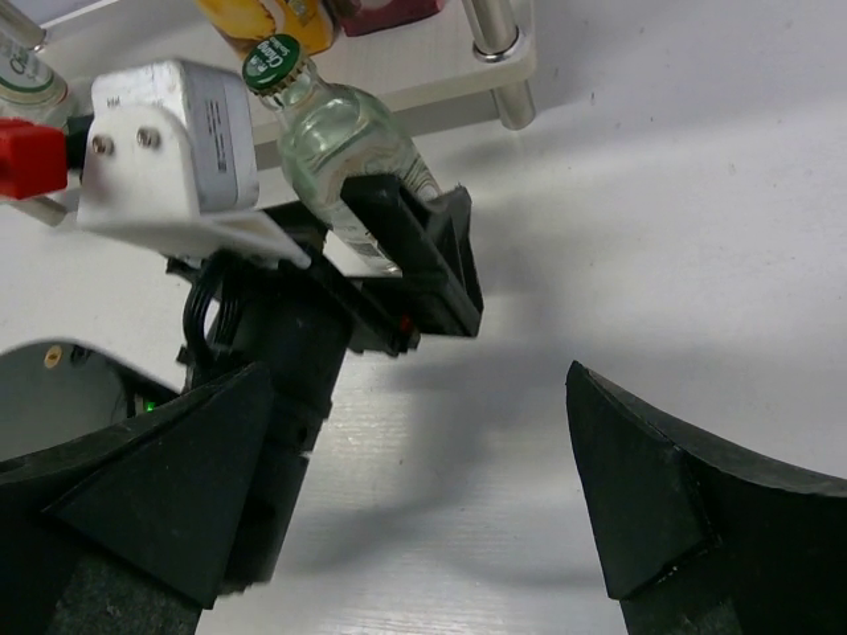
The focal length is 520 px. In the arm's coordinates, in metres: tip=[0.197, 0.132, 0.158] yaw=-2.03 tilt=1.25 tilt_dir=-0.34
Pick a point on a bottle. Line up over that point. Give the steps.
Bottle: at (339, 132)
Going straight down, the gripper lands at: (525, 442)
Gap right in the image: about -0.042 m
Gap up in the image: about 0.111 m
Image right, in the arm's axes = (cos(yaw), sin(yaw)) = (cos(-2.03), sin(-2.03)) = (-0.443, -0.896)
Image up, in the arm's axes = (-sin(yaw), cos(yaw)) = (0.896, -0.443)
Move = gap right * image right + gap up * image up = -0.042 * (-0.443, -0.896) + 0.111 * (0.896, -0.443) = (0.118, -0.012) m
Target = tip + move = (0.197, 0.132) + (0.118, -0.012) = (0.315, 0.120) m
Distance to move = sqrt(0.118^2 + (-0.012)^2) = 0.119 m
Already lined up (within 0.02 m)? 0.119 >= 0.02, so no
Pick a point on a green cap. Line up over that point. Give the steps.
Green cap: at (274, 62)
Going straight down, the gripper lands at: (525, 442)
Gap right in the image: about -0.058 m
Gap up in the image: about 0.131 m
Image right, in the arm's axes = (cos(yaw), sin(yaw)) = (cos(-2.03), sin(-2.03)) = (-0.443, -0.896)
Image up, in the arm's axes = (-sin(yaw), cos(yaw)) = (0.896, -0.443)
Move = gap right * image right + gap up * image up = -0.058 * (-0.443, -0.896) + 0.131 * (0.896, -0.443) = (0.143, -0.006) m
Target = tip + move = (0.197, 0.132) + (0.143, -0.006) = (0.340, 0.126) m
Distance to move = sqrt(0.143^2 + (-0.006)^2) = 0.143 m
Already lined up (within 0.02 m)? 0.143 >= 0.02, so no
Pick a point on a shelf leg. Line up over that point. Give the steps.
Shelf leg: at (495, 29)
Going straight down, the gripper lands at: (525, 442)
Gap right in the image: about 0.013 m (measured parallel to the ground, though from here the point appears left of the landing spot)
Gap up in the image: about 0.215 m
Image right, in the arm's axes = (cos(yaw), sin(yaw)) = (cos(-2.03), sin(-2.03)) = (-0.443, -0.896)
Image up, in the arm's axes = (-sin(yaw), cos(yaw)) = (0.896, -0.443)
Move = gap right * image right + gap up * image up = 0.013 * (-0.443, -0.896) + 0.215 * (0.896, -0.443) = (0.187, -0.107) m
Target = tip + move = (0.197, 0.132) + (0.187, -0.107) = (0.384, 0.025) m
Distance to move = sqrt(0.187^2 + (-0.107)^2) = 0.215 m
Already lined up (within 0.02 m)? 0.215 >= 0.02, so no
